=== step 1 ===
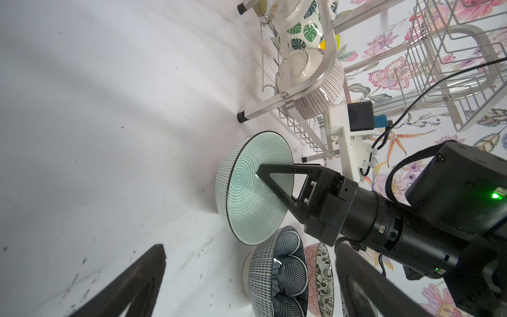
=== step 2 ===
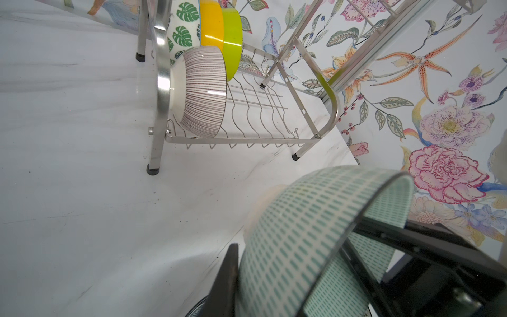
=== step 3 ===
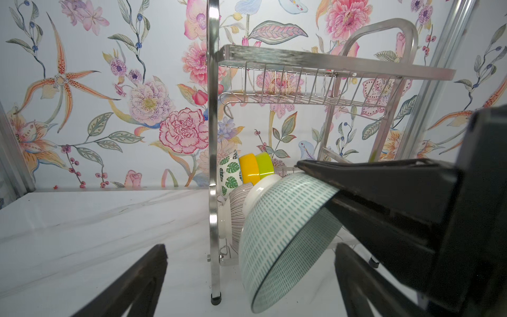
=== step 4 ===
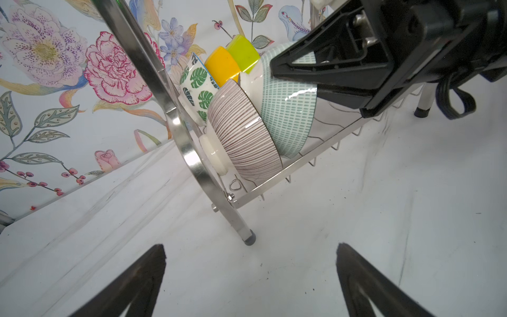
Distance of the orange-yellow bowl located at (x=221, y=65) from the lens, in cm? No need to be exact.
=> 25 centimetres
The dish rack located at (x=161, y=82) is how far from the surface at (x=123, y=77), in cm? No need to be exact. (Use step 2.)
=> 21 centimetres
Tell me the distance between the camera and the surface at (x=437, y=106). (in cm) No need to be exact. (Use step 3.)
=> 56 centimetres
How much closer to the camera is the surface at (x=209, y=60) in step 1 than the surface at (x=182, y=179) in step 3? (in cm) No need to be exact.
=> 33 centimetres
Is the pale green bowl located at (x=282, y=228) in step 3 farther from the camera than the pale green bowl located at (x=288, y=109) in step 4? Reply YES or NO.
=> NO
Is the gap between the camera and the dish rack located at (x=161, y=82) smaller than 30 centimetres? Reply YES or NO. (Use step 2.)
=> YES
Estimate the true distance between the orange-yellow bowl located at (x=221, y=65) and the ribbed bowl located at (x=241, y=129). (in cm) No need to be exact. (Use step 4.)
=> 14 centimetres
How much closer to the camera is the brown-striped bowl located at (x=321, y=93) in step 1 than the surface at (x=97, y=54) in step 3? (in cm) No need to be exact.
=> 18 centimetres
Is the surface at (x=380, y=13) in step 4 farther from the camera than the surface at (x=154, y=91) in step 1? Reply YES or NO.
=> NO
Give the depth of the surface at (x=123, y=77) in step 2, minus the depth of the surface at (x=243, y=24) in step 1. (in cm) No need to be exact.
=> -5 centimetres
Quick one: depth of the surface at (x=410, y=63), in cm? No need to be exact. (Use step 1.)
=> 61 centimetres
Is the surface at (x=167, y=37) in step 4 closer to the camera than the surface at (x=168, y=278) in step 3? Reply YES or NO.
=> NO
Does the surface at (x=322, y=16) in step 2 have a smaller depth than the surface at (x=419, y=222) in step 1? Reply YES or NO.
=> NO
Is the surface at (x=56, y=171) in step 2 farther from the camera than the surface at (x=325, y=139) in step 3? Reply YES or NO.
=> NO
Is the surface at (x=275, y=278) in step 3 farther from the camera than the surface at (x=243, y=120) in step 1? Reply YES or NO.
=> NO
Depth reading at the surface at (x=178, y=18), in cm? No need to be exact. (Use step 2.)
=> 24 centimetres
